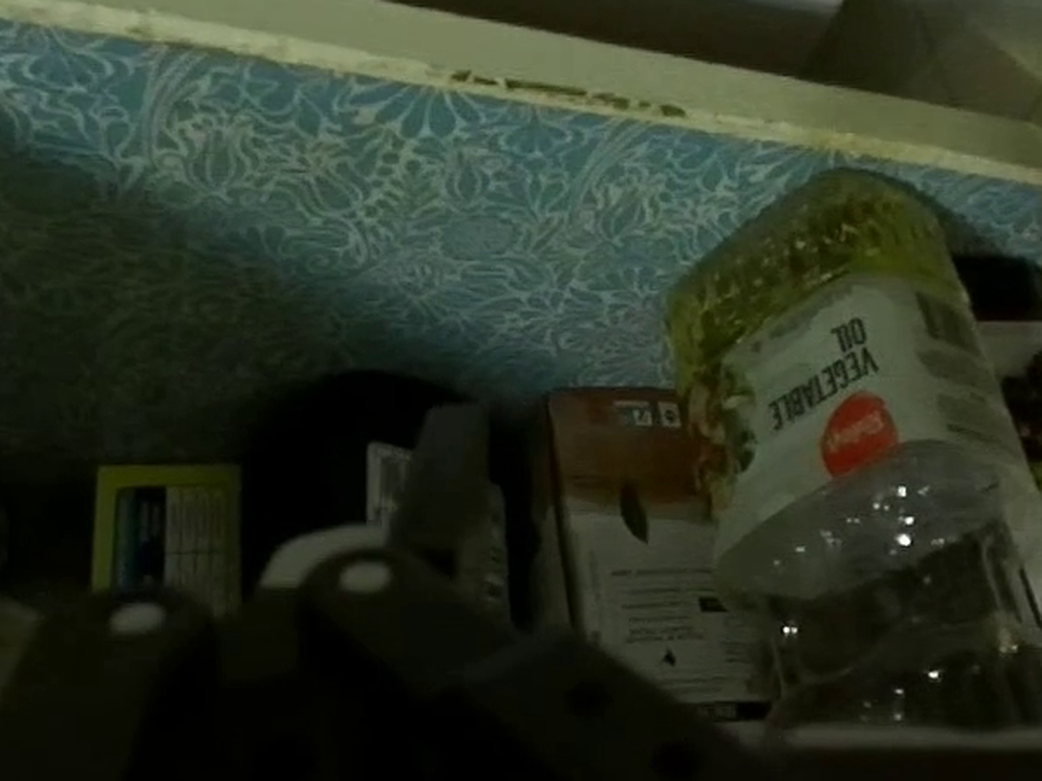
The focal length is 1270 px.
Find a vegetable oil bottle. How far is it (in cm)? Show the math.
Pixel: (870, 482)
Endpoints: (718, 523), (1012, 428)
Apparent span = √((1012 - 718)² + (523 - 428)²) = 309 px
Actual span ≈ 7.9 cm
Depth = focal length · actual span / apparent span = 1270 · 7.9 / 309 = 32.5 cm
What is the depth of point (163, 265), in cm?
34.5
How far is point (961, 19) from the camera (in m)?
0.475
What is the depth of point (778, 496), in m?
0.323
